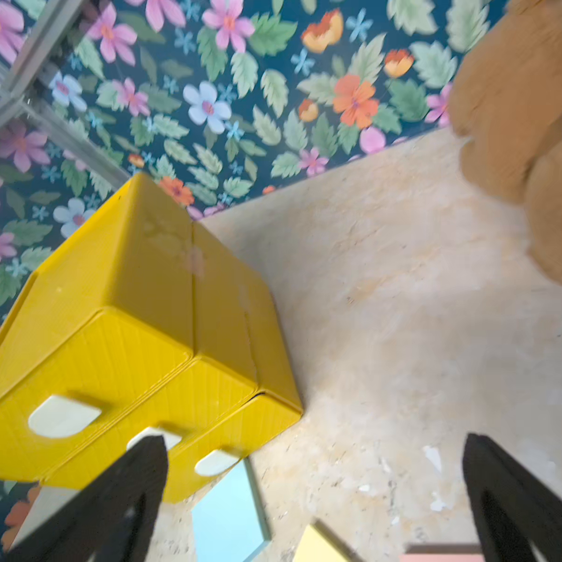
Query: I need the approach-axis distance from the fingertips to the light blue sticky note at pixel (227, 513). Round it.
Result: 0.12 m.
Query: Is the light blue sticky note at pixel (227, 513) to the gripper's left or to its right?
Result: Left.
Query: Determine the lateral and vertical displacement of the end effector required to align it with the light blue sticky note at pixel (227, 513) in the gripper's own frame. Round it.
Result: Left: 0.08 m, down: 0.25 m.
